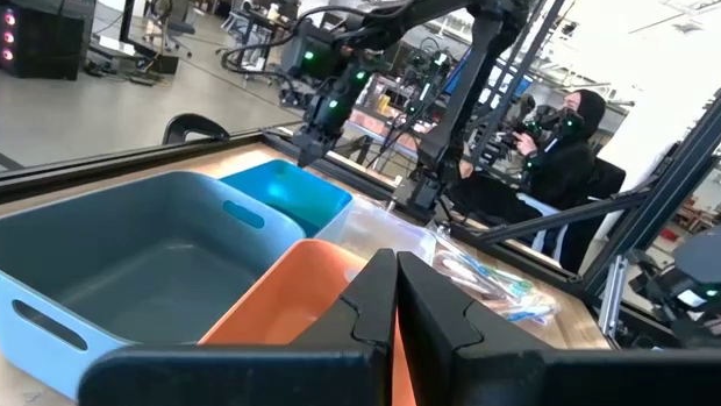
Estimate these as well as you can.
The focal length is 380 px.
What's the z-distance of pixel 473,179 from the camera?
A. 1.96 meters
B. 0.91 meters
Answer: A. 1.96 meters
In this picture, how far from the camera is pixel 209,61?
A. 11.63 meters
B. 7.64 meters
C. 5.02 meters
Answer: C. 5.02 meters
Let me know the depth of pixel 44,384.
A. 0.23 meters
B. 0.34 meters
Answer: A. 0.23 meters
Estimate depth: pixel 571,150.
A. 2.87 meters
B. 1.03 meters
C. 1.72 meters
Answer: C. 1.72 meters
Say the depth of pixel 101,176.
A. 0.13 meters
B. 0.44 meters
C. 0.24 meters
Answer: B. 0.44 meters
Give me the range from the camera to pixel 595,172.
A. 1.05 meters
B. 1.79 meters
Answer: B. 1.79 meters
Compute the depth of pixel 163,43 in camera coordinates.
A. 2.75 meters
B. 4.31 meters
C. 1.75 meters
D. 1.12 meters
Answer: B. 4.31 meters
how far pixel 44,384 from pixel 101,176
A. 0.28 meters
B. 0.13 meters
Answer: A. 0.28 meters
